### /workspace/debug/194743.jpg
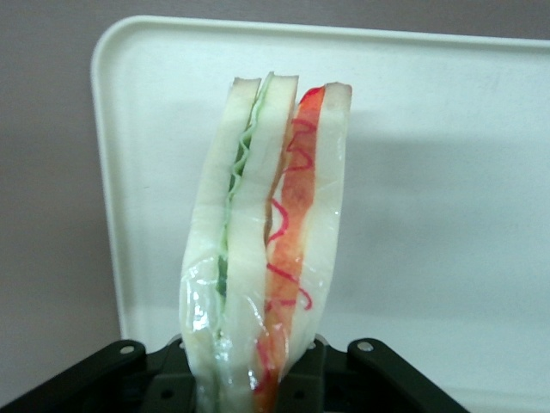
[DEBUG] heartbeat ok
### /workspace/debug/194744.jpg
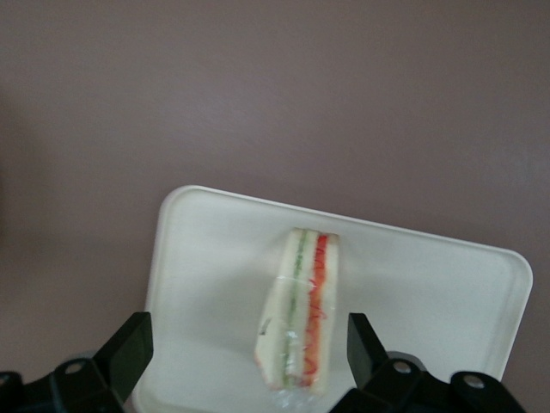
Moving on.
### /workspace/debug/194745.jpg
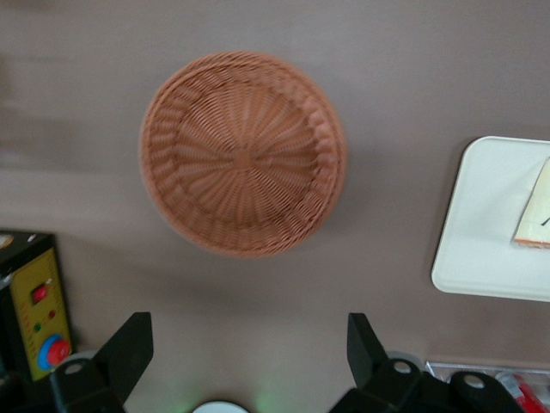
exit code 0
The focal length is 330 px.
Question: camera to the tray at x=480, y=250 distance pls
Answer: about 55.3 centimetres

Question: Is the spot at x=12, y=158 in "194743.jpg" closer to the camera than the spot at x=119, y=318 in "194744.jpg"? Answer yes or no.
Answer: yes

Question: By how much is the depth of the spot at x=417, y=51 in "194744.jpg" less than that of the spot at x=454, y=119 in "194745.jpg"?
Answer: 17.6 centimetres

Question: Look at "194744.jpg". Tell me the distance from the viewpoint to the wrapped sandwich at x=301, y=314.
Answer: about 27.7 centimetres

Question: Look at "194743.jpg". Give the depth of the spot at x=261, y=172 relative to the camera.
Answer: about 11.2 centimetres

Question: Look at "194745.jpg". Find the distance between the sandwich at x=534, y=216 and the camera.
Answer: about 52.7 centimetres

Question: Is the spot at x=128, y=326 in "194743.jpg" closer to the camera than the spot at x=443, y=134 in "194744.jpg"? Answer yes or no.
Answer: yes

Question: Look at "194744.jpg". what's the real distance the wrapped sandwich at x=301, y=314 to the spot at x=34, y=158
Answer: about 30.5 centimetres

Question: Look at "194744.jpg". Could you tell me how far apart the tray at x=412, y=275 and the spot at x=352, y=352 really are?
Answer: about 23.2 centimetres

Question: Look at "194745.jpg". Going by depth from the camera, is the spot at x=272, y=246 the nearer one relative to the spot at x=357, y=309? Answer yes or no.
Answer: yes

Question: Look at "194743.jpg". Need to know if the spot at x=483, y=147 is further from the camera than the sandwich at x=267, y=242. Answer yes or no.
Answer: yes

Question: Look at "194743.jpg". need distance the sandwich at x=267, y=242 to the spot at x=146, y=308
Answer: about 19.0 centimetres

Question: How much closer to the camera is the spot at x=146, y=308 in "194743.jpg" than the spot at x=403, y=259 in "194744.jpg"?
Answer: 8.2 centimetres

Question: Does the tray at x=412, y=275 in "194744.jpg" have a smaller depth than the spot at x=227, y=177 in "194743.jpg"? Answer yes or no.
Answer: no

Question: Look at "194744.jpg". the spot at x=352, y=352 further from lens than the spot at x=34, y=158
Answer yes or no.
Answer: no

